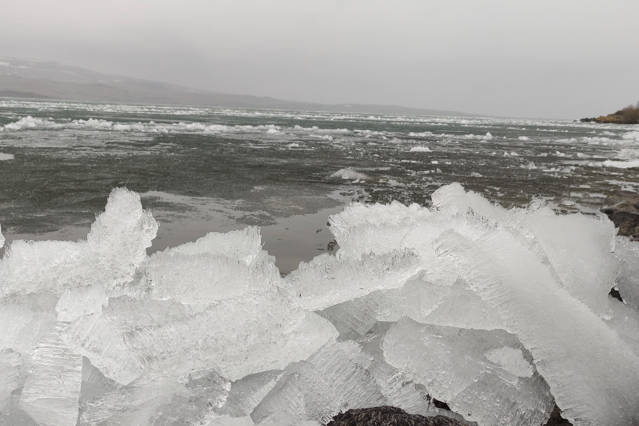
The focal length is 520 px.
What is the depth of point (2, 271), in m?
1.30
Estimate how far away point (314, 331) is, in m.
1.00
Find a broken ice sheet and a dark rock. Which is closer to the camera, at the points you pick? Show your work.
Broken ice sheet: at (203, 340), depth ≈ 95.1 cm
Dark rock: at (633, 199), depth ≈ 374.5 cm
Compare the depths: 95.1 < 374.5
Answer: broken ice sheet
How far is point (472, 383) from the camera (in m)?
0.94
